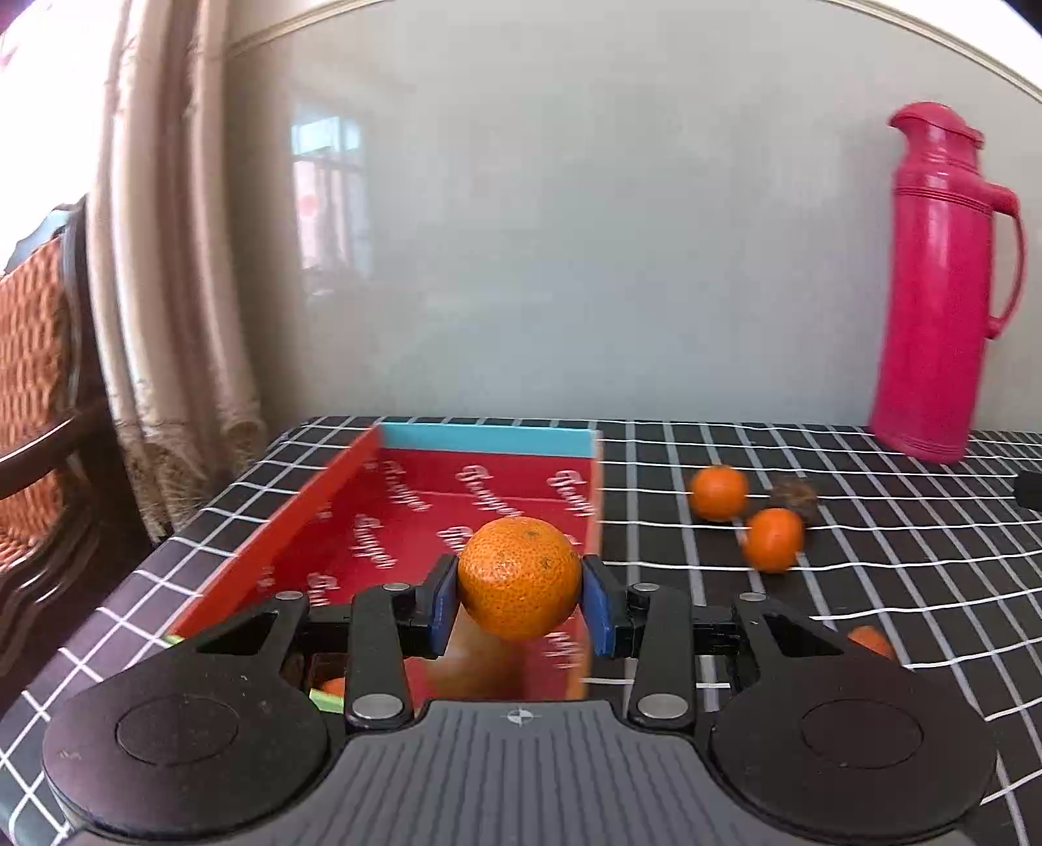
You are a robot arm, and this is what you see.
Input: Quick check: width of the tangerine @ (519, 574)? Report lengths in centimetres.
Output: 3.3 centimetres.
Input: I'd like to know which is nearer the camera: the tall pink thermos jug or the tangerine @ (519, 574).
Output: The tangerine.
